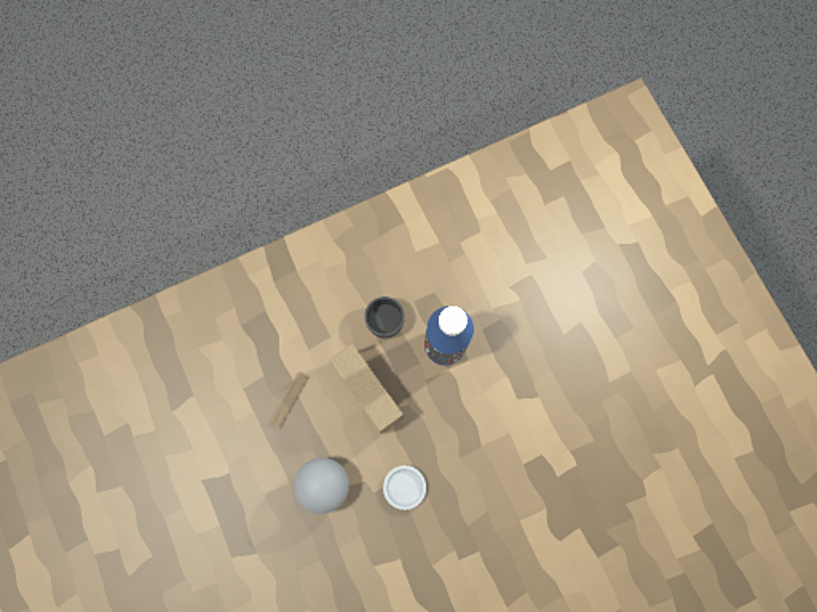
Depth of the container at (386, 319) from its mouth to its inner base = 2.9 centimeters
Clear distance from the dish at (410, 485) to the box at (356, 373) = 4.6 centimeters
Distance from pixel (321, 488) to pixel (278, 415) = 12.7 centimeters
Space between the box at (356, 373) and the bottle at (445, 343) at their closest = 7.2 centimeters
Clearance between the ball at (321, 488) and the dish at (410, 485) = 4.5 centimeters
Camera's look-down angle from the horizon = 78 degrees
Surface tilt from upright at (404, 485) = 90 degrees
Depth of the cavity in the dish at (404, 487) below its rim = 0.7 centimeters
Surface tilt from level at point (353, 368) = 0 degrees
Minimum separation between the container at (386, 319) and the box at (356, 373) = 3.0 centimeters
